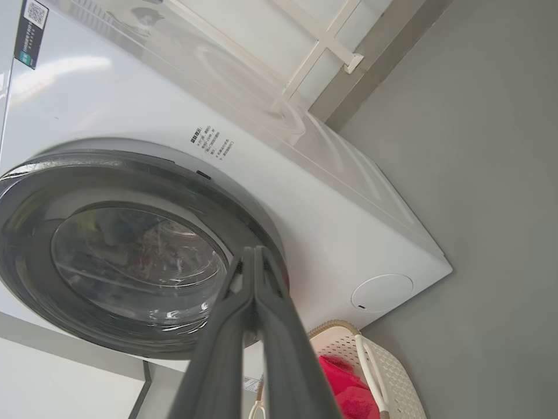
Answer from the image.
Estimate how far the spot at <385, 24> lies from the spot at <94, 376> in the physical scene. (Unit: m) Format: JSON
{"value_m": 2.010}
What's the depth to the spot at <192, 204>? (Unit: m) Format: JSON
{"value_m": 0.318}
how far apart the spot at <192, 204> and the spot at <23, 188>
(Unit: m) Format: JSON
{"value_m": 0.199}
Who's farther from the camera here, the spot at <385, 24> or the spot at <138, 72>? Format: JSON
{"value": "spot at <385, 24>"}
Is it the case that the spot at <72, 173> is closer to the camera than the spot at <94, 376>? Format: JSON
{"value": true}
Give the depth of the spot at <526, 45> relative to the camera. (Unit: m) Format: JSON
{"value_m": 0.598}
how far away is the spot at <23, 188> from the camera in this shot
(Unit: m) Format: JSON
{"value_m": 0.289}
